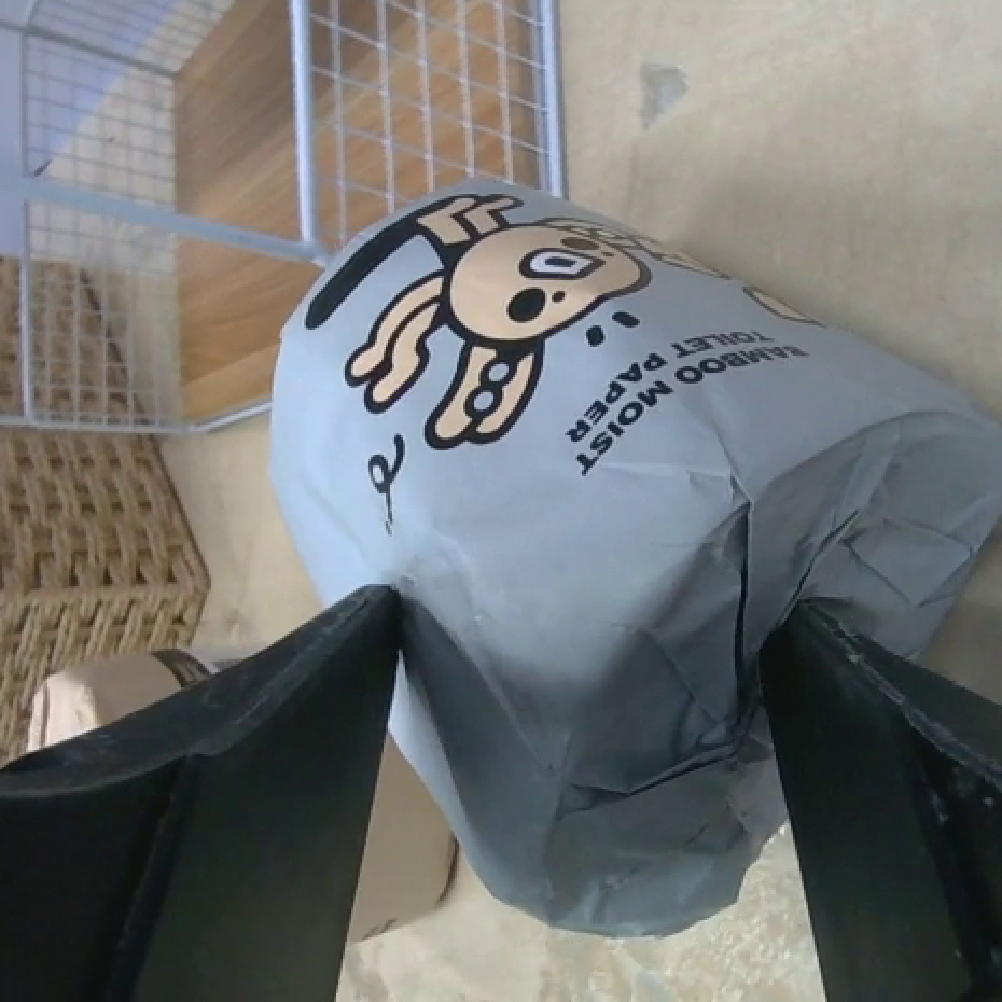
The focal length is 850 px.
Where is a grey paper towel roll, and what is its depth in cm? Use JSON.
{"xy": [604, 457], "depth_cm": 11.6}
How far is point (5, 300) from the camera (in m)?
0.563
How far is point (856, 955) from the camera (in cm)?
9.7
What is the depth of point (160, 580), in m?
0.449
